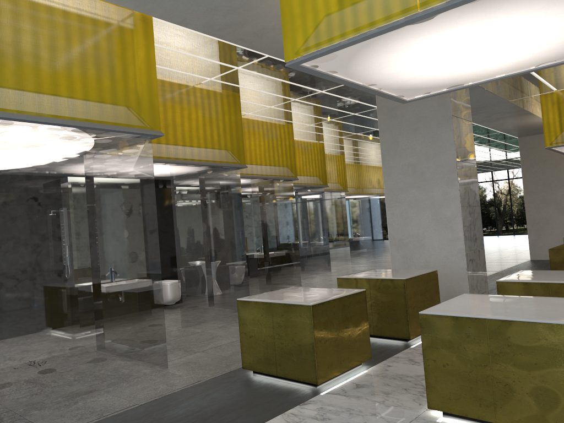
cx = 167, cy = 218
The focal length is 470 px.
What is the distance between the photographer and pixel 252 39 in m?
7.90

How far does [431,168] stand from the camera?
10629 mm

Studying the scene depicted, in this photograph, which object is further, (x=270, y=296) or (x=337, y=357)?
(x=270, y=296)

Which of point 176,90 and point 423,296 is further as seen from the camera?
point 176,90

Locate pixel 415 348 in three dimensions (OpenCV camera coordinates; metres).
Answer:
(4.16, 2.18, 7.91)

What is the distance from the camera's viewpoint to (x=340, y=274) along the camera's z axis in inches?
786

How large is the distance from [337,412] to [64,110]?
5.26 metres

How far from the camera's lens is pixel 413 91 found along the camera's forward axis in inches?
287

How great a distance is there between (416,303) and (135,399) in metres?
5.36

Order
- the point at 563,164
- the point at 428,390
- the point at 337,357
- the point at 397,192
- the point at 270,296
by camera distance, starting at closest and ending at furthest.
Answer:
1. the point at 428,390
2. the point at 337,357
3. the point at 270,296
4. the point at 397,192
5. the point at 563,164

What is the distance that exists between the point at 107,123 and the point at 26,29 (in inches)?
66.9

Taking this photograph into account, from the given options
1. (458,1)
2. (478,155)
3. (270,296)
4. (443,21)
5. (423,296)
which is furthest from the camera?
(478,155)

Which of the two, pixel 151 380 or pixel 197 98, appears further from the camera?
pixel 197 98

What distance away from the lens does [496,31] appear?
5093 millimetres

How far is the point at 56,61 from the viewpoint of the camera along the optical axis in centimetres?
667

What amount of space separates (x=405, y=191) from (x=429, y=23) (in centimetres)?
708

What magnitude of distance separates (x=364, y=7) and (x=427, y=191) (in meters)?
7.13

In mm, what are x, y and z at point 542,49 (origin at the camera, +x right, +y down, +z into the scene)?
(4611, -2082, 5778)

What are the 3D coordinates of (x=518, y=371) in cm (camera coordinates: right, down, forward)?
(337, 147, 453)

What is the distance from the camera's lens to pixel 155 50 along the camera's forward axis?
9412 mm

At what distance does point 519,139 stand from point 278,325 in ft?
66.8

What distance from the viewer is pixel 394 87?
699cm

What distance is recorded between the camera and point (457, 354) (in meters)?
4.92
